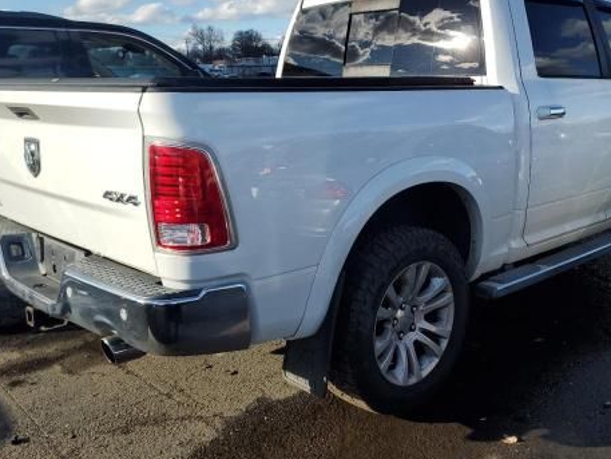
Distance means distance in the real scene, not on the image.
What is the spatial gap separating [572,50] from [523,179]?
1.06 m

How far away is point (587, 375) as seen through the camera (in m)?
3.52

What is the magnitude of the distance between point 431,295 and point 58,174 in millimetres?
1758

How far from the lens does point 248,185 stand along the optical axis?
7.63 ft

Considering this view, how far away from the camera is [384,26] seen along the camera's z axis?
399cm

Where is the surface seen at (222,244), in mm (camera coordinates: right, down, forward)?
(-289, 51, 2336)

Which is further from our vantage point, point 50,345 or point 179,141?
point 50,345

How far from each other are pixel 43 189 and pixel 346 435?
1761mm

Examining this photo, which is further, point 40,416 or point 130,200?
point 40,416

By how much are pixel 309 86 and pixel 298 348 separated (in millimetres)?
1111

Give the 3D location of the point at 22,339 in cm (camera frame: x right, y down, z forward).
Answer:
(-179, 69, 431)

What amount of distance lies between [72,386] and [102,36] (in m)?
2.81

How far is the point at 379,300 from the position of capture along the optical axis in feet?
9.36

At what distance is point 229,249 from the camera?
2.35 m

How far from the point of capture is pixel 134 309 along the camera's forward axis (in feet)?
7.78

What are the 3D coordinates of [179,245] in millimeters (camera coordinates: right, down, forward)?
(-435, 55, 2324)

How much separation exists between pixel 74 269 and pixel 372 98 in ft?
4.58

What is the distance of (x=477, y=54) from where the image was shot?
3.46m

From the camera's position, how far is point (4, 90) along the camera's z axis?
3144 mm

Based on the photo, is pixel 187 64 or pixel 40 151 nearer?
pixel 40 151

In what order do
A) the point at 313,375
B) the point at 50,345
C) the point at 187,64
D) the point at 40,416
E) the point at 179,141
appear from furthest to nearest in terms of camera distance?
the point at 187,64 → the point at 50,345 → the point at 40,416 → the point at 313,375 → the point at 179,141

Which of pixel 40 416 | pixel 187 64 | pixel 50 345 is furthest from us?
pixel 187 64

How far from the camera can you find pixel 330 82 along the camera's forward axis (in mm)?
2601
